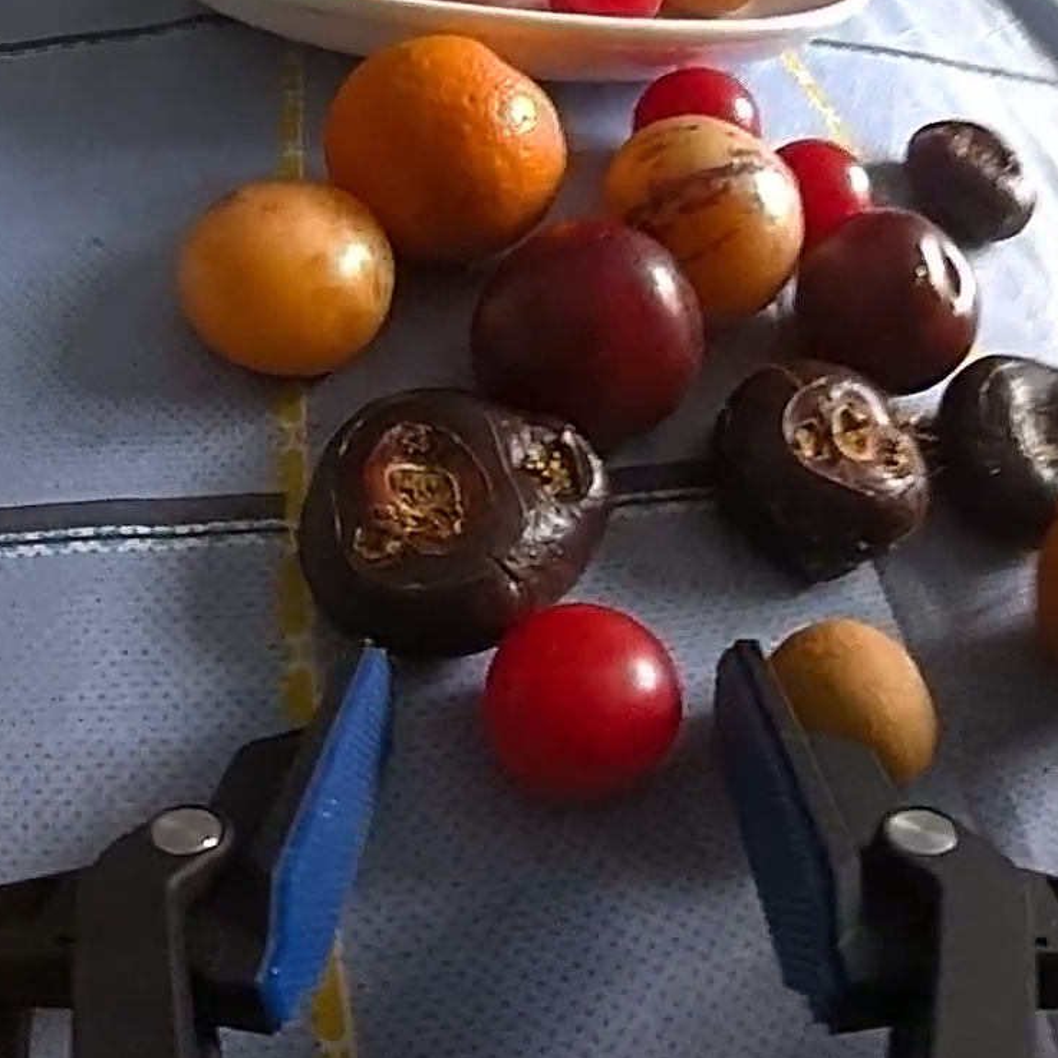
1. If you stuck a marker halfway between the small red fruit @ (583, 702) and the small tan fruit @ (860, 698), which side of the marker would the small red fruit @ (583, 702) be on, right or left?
left
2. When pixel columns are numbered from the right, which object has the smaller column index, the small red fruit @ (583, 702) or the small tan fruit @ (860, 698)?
the small tan fruit
